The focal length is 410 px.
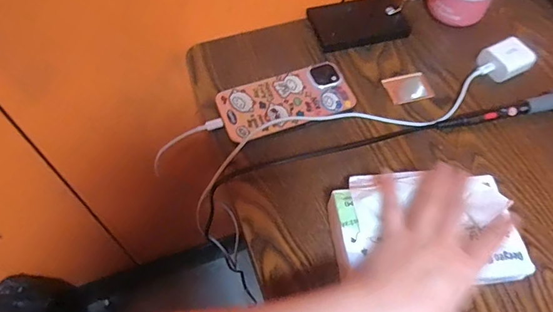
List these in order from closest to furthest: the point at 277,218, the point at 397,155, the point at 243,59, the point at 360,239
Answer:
the point at 360,239 < the point at 277,218 < the point at 397,155 < the point at 243,59

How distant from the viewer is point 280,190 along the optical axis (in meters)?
0.40

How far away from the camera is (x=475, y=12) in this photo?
1.632ft

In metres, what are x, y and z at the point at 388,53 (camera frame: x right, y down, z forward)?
(0.135, -0.123, 0.497)

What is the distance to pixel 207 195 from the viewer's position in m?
0.42

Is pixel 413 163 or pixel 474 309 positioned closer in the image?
pixel 474 309

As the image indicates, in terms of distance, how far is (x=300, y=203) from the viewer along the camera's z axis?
0.40 m

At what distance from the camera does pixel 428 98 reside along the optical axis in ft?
1.52

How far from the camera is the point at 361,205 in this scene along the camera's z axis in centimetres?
35.0

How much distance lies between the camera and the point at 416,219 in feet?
1.06

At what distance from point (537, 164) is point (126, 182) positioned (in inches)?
22.75

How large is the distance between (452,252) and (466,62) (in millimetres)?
285

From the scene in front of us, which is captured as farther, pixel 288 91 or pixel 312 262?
pixel 288 91

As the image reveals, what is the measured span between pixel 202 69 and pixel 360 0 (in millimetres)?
220

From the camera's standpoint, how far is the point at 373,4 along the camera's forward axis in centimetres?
51.5

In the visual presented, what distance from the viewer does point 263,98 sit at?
446 millimetres

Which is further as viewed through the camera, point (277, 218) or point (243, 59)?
point (243, 59)

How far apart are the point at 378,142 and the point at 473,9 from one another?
0.21m

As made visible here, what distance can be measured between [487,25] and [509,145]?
0.566 feet

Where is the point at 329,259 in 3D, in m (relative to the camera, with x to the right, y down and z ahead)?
(0.048, 0.093, 0.372)

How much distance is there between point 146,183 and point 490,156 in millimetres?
527

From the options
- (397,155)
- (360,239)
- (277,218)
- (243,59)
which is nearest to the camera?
(360,239)

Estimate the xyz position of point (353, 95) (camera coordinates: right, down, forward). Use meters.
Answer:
(0.085, -0.067, 0.454)
